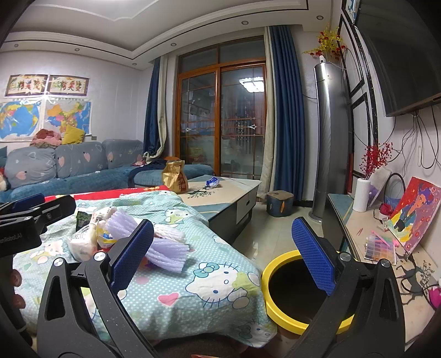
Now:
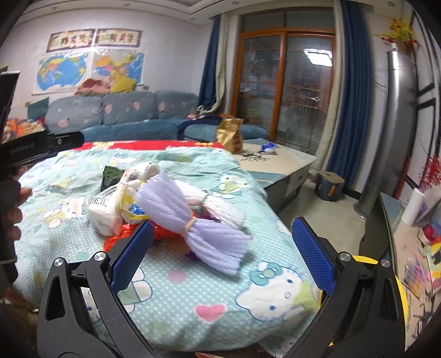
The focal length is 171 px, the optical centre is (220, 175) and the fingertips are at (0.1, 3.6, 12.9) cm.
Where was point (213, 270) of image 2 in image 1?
[166, 272]
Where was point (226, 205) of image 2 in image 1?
[169, 229]
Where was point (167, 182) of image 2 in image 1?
[124, 215]
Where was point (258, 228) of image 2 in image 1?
[198, 243]
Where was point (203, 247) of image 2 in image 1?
[155, 254]
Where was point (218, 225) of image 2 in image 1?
[163, 240]
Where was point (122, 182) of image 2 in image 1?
[91, 222]
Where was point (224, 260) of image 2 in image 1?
[171, 262]
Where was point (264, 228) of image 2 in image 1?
[203, 242]
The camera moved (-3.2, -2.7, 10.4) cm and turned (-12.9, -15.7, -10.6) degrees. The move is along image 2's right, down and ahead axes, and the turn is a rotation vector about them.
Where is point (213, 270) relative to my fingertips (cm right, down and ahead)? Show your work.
In image 1: (166, 272)
Lens distortion: too large to triangulate
Estimated depth ~ 19.1 cm
Right of the camera ~ -0.9 cm
Down from the camera ~ 12.0 cm
From the fingertips = (right, down, depth) - fingertips = (-0.9, 12.0, 19.1) - (0.1, 3.6, 12.9) = (-1.0, 8.4, 6.2) cm
Between the fingers? no
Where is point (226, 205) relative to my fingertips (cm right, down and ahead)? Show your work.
In image 1: (169, 229)
Lens distortion: too large to triangulate
Estimated depth ~ 25.8 cm
Right of the camera = (x - centre x) * depth / focal length = (226 - 220) * 25.8 / 171 = 0.9 cm
Down from the camera = (y - centre y) * depth / focal length = (205 - 175) * 25.8 / 171 = 4.5 cm
From the fingertips = (right, down, depth) - fingertips = (0.9, 4.5, 25.8) - (0.1, 3.6, 12.9) = (0.8, 0.9, 12.9) cm
Between the fingers? no
